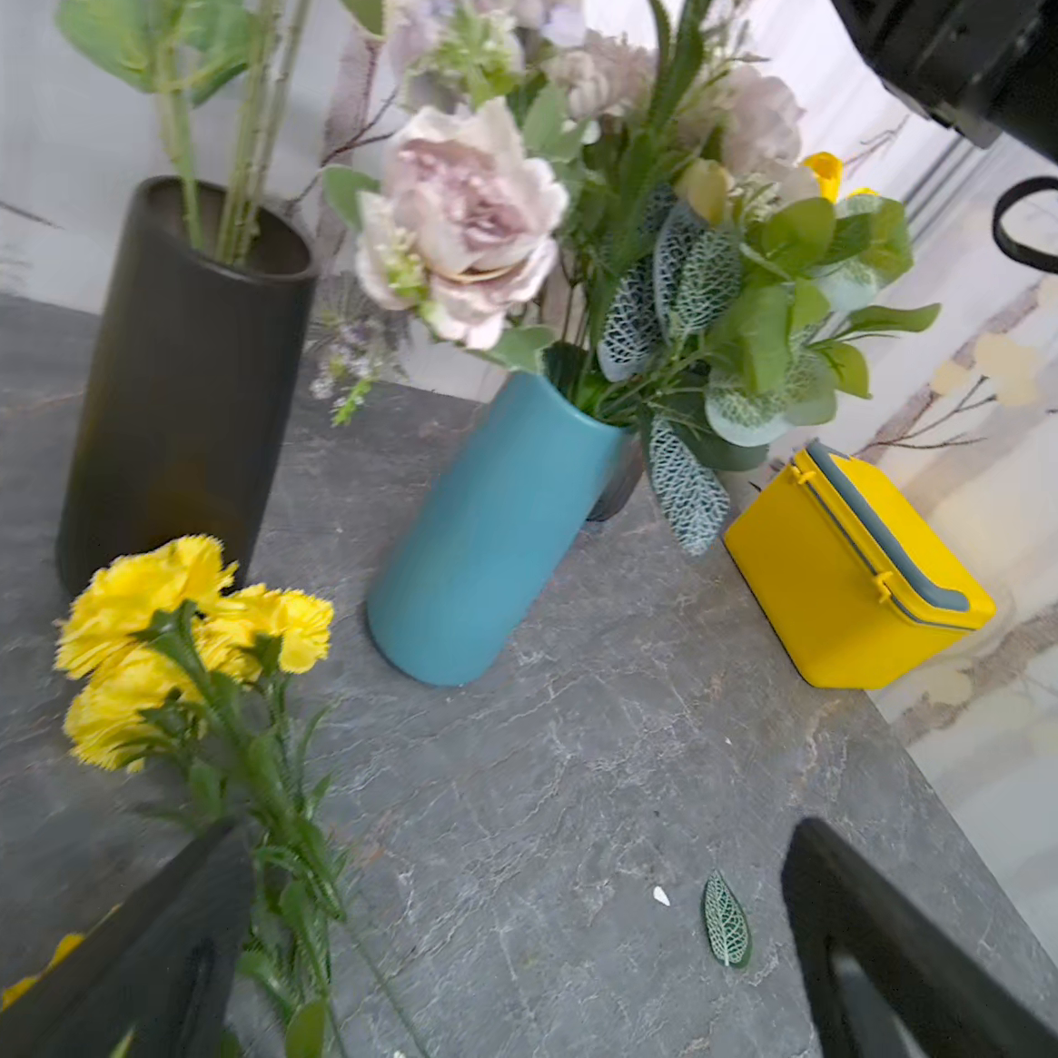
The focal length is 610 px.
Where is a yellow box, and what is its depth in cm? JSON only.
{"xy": [863, 587], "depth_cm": 59.5}
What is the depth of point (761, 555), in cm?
69.7
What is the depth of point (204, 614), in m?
0.283
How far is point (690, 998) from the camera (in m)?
0.355
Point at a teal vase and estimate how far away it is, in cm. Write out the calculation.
Position in the image: (469, 568)
Endpoints: (428, 495), (551, 575)
Size in the image = √((551 - 428)² + (575 - 495)²) = 147 px
True size ≈ 8.2 cm
Depth = focal length · true size / size in the image = 610 · 8.2 / 147 = 34.0 cm
